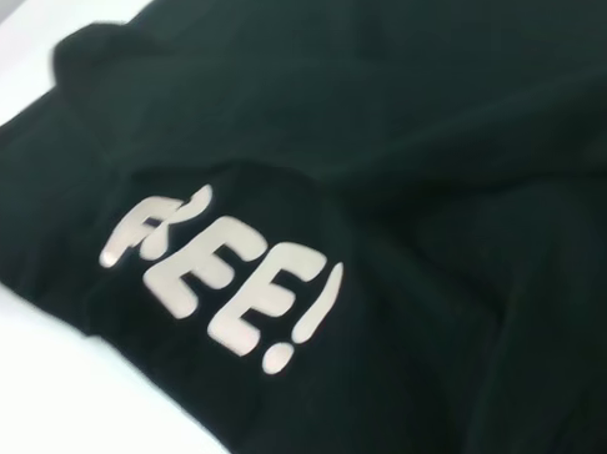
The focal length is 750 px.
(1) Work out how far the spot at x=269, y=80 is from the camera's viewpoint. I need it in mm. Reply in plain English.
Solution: It's roughly 429mm from the lens.
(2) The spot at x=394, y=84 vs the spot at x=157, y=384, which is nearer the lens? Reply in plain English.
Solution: The spot at x=157, y=384, I think.
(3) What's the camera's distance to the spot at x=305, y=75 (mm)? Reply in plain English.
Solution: Roughly 416mm.
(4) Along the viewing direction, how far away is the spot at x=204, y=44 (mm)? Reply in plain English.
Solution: Maybe 513mm.
